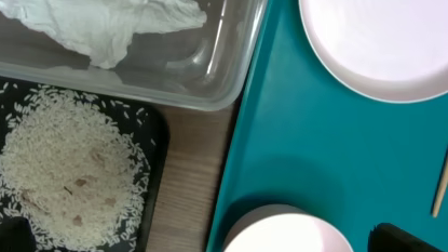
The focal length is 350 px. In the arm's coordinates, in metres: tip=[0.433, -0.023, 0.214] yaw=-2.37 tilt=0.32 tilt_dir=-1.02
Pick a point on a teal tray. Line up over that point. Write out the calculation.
Teal tray: at (337, 154)
Going straight down, the gripper lands at: (183, 117)
Offset right in the picture ≈ 0.141 m
Offset up in the picture ≈ -0.034 m
Picture right, in the arm's axes = (cos(yaw), sin(yaw)) = (cos(-2.37), sin(-2.37)) = (-0.717, -0.697)
Picture up, in the arm's axes = (-sin(yaw), cos(yaw)) = (0.697, -0.717)
Move = offset right · picture right + offset up · picture up = 0.141 · (-0.717, -0.697) + (-0.034) · (0.697, -0.717) = (-0.125, -0.074) m
New position = tip + move = (0.433, -0.023) + (-0.125, -0.074) = (0.308, -0.097) m
Length of the move = √((-0.125)² + (-0.074)²) = 0.145 m
Lined up already (within 0.02 m)? 0.145 ≥ 0.02, so no
